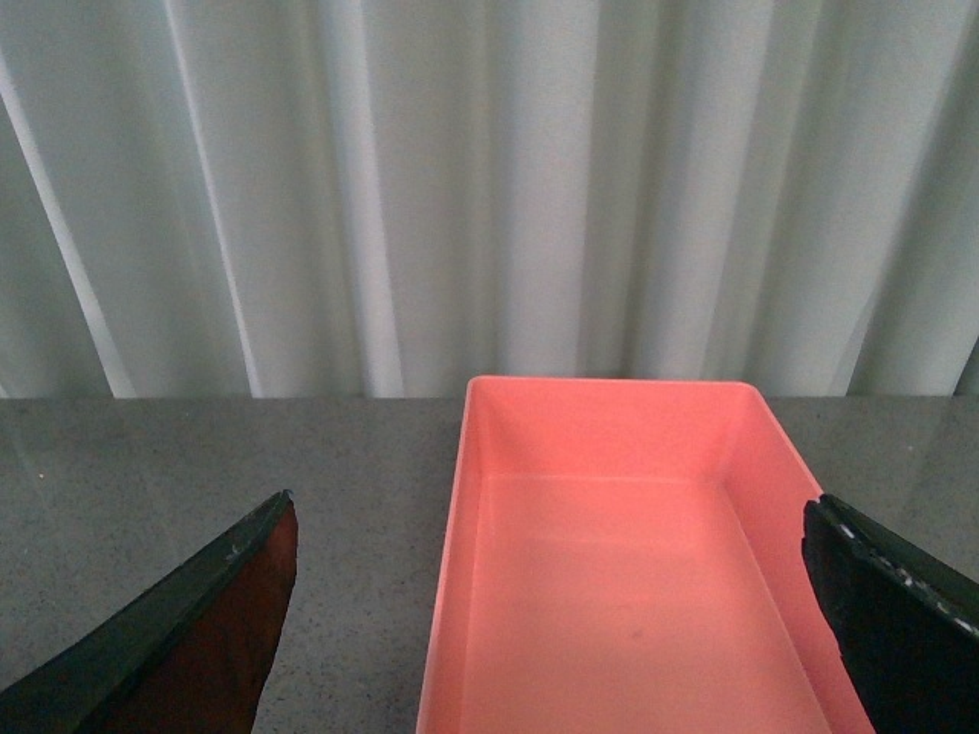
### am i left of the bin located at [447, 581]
No.

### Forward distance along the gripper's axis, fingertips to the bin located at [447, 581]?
Approx. 156 mm.

